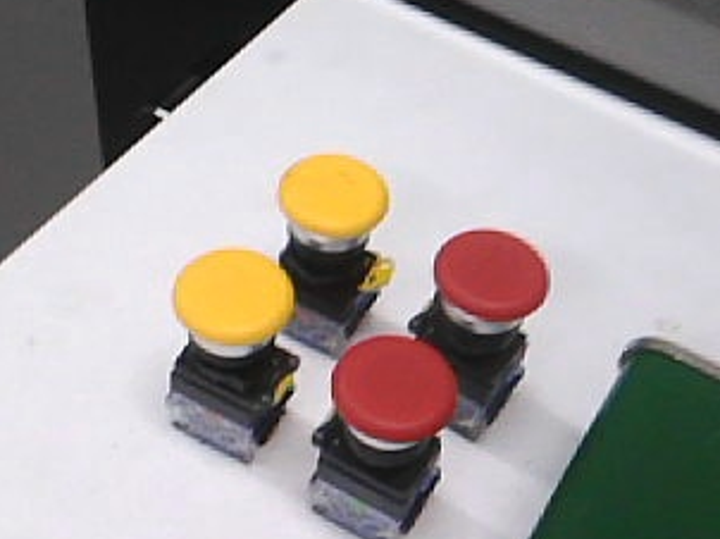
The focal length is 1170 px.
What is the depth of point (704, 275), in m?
0.48
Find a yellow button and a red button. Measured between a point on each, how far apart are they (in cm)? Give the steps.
Yellow button: at (334, 199), depth ~ 39.1 cm
Red button: at (394, 382), depth ~ 34.6 cm
Difference in the image plane ~ 6.2 cm
Depth difference = 39.1 - 34.6 = 4.5 cm
Distance = sqrt(difference in the image plane**2 + depth difference**2) = sqrt(6.2**2 + 4.5**2) = 7.7 cm
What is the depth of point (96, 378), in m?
0.43
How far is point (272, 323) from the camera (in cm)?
35.7
